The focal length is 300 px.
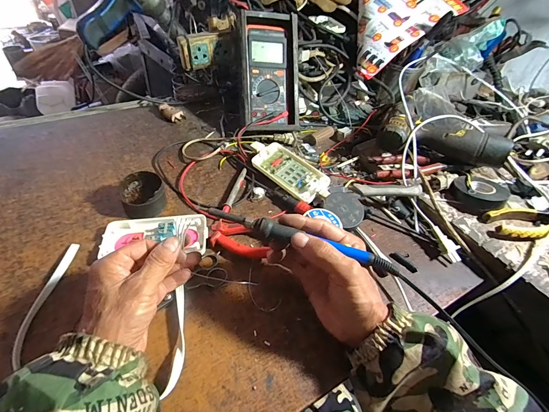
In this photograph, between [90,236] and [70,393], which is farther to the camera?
[90,236]

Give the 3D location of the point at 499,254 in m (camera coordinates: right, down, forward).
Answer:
(0.305, 0.066, 0.410)

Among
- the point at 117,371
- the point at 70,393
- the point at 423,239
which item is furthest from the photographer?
the point at 423,239

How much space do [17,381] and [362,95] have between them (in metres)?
0.742

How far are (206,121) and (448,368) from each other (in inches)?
21.17

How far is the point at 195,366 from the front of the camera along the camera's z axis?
29.9 cm

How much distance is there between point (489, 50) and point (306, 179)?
0.663m

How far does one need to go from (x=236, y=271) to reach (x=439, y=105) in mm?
531

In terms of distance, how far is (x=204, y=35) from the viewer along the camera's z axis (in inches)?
20.79

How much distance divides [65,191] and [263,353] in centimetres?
36.0

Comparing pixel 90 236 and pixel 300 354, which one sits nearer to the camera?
pixel 300 354

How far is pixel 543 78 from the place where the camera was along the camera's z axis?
80.3 centimetres

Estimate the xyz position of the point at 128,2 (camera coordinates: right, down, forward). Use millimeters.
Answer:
(-234, -326, 467)

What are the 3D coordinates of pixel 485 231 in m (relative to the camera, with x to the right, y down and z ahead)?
(0.305, 0.036, 0.438)

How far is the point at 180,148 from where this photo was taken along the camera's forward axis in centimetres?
52.5

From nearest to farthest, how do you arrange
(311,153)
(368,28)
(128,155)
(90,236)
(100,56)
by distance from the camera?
(90,236) → (128,155) → (311,153) → (368,28) → (100,56)

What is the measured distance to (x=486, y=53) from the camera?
753mm

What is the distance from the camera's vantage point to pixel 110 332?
0.236 metres

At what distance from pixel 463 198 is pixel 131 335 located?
47.9 centimetres

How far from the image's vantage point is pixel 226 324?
331mm

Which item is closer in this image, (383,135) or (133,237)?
(133,237)

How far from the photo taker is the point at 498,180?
1.761 ft

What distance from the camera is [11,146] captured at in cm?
47.6
